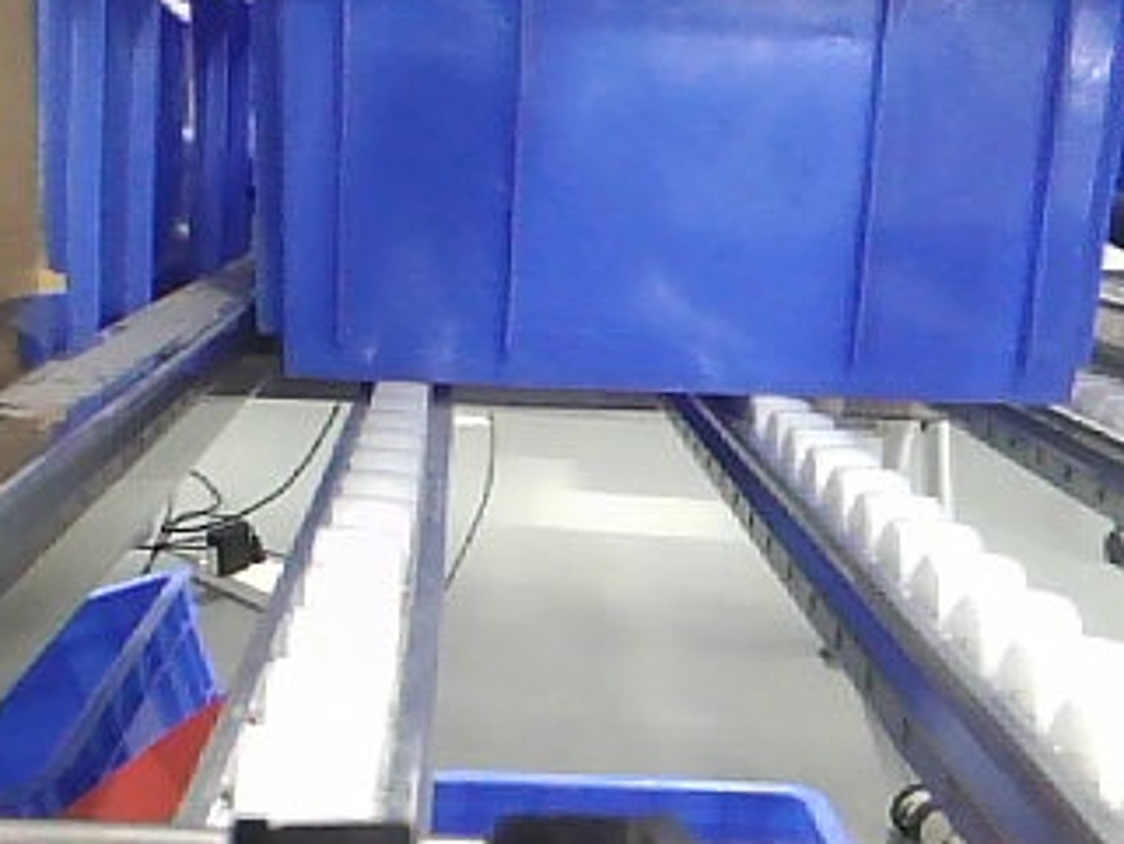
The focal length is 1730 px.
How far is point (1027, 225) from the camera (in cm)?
66.3
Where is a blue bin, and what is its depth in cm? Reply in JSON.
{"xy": [702, 138], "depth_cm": 65.9}
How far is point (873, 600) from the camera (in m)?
0.451
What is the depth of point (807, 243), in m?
0.668
